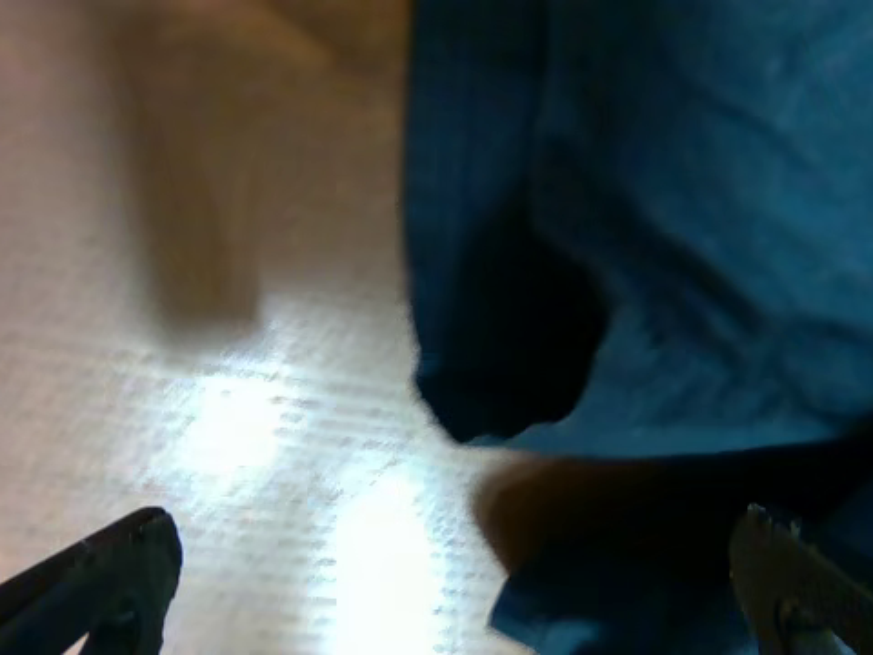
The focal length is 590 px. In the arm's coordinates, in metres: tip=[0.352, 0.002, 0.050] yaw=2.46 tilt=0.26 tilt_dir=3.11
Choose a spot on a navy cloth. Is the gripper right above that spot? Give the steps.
Navy cloth: pixel (721, 175)
Going straight down, the gripper lands at: (404, 389)
Offset right in the picture ~ 0.083 m
Offset up in the picture ~ 0.055 m
Picture right, in the arm's axes = (cos(yaw), sin(yaw)) = (cos(2.46), sin(2.46)) = (-0.777, 0.630)
Picture up, in the arm's axes = (-sin(yaw), cos(yaw)) = (-0.630, -0.777)
Move = offset right * picture right + offset up * picture up = 0.083 * (-0.777, 0.630) + 0.055 * (-0.630, -0.777) = (-0.099, 0.010) m
Target = tip + move = (0.352, 0.002) + (-0.099, 0.010) = (0.253, 0.012) m
Distance to move = sqrt((-0.099)**2 + 0.010**2) = 0.100 m
Lined up (within 0.02 m)? 0.100 >= 0.02, so no
